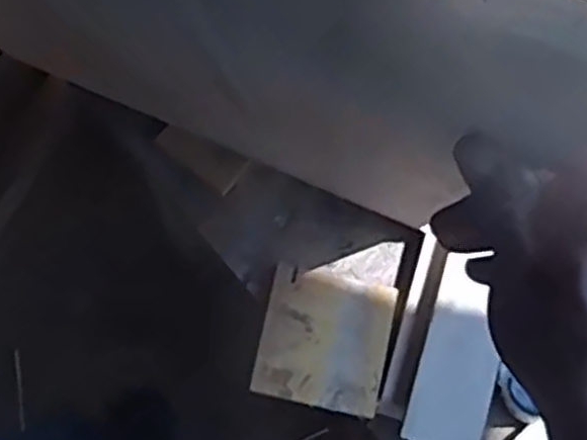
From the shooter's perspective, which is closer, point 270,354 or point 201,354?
point 270,354

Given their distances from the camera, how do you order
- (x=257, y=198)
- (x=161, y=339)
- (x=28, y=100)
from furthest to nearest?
(x=28, y=100) → (x=161, y=339) → (x=257, y=198)

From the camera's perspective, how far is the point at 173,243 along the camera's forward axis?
4.014ft

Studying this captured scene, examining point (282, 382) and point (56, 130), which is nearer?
point (282, 382)

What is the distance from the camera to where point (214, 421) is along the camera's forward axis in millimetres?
1213

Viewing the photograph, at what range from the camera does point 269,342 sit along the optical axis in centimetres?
72.9

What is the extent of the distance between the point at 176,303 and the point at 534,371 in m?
0.94

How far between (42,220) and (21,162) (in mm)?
105

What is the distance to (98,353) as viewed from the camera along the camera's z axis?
3.856 ft

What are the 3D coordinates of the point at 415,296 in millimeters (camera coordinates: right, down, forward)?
(117, 74, 742)

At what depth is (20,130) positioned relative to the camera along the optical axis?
129.0 centimetres

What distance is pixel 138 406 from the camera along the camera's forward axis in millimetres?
1168

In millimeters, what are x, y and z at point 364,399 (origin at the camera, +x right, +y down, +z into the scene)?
(67, 168, 723)

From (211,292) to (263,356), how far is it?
473 millimetres

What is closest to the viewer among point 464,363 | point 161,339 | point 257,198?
point 464,363

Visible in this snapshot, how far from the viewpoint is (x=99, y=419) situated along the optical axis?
115.0 cm

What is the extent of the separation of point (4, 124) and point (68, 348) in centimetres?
39.3

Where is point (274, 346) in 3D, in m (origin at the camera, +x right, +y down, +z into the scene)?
(-0.018, 0.119, 0.729)

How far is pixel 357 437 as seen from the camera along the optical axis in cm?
126.1

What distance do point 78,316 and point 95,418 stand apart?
0.16m

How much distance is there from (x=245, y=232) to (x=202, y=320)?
431mm

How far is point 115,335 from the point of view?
118.8 cm

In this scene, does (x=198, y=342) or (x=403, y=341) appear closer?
(x=403, y=341)
